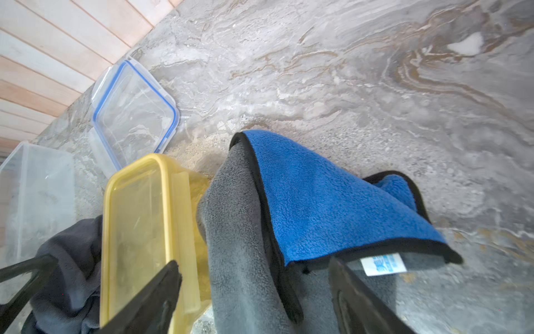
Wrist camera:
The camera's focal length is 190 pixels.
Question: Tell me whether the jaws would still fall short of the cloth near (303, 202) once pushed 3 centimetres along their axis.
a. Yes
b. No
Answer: a. Yes

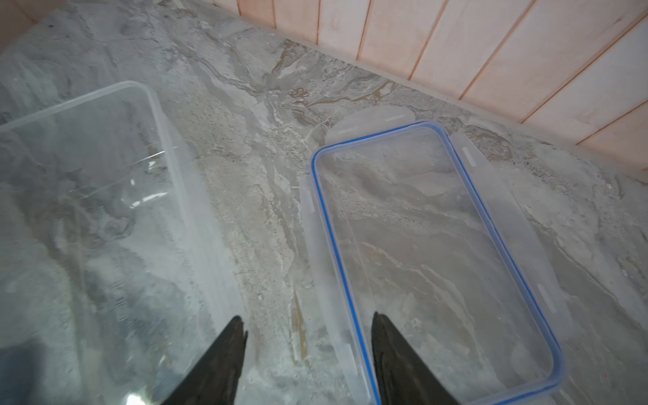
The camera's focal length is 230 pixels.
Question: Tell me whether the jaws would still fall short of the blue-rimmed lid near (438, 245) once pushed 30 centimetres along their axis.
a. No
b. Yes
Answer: a. No

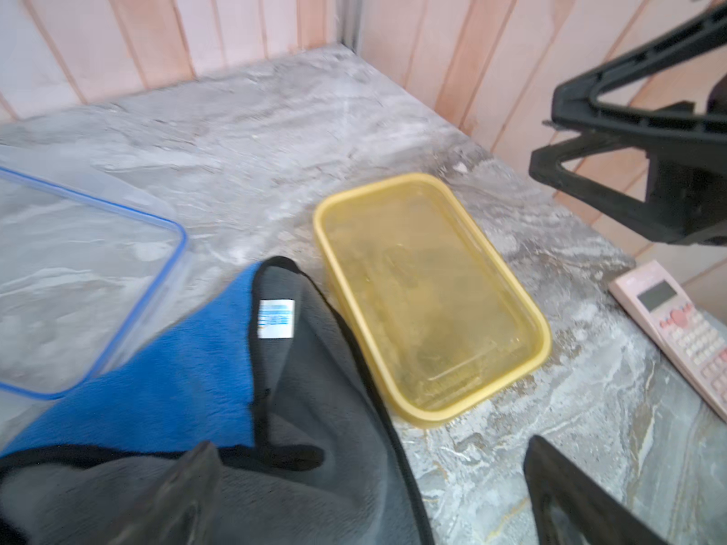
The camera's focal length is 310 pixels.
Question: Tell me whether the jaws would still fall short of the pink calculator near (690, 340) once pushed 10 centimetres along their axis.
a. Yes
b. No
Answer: a. Yes

